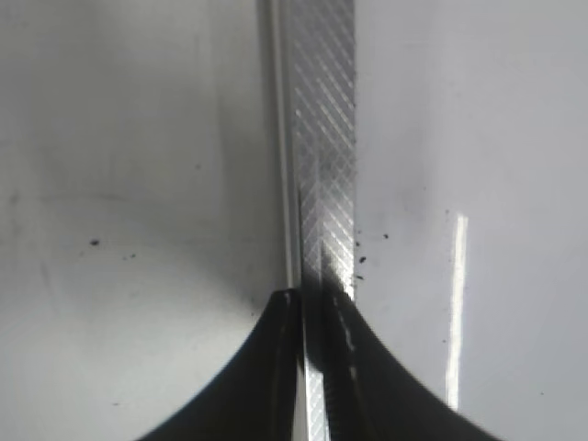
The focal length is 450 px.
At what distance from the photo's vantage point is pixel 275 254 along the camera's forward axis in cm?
12.2

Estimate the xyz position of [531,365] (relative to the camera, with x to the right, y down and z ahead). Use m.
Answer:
(0.083, 0.056, 0.160)

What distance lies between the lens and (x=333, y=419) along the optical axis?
0.092 meters

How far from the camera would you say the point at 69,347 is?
0.116 meters

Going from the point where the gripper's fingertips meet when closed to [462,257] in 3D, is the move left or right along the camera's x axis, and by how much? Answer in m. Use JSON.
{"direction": "right", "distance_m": 0.048}

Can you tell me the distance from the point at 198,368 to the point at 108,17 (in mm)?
92

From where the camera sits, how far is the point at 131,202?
0.359 ft

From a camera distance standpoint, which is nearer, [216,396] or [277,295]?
[216,396]

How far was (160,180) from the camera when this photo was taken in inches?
4.31

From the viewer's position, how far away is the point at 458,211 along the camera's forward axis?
0.433ft

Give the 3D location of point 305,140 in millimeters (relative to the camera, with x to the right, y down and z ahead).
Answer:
(3, -15, 105)

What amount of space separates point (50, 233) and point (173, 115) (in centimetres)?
4.0

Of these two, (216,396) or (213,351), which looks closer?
(216,396)

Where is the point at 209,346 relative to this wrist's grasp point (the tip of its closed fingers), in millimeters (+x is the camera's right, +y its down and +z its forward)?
(-27, 4, 7)

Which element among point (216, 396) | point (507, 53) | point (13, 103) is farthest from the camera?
point (507, 53)

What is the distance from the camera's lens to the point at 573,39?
0.126 meters

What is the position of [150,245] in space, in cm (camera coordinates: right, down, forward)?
(-3.6, 1.0, 11.4)

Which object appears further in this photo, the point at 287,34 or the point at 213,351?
the point at 213,351

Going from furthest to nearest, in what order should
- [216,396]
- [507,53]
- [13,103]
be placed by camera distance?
1. [507,53]
2. [13,103]
3. [216,396]

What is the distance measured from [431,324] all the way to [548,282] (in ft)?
0.143

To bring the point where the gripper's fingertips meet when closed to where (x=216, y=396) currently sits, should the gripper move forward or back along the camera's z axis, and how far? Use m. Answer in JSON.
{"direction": "back", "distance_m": 0.047}

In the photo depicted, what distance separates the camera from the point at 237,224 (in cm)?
11.7

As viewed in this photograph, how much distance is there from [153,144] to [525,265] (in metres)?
0.118

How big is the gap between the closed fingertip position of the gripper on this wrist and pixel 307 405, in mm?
20

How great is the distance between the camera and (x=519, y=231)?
140 millimetres

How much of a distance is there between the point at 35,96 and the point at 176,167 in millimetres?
33
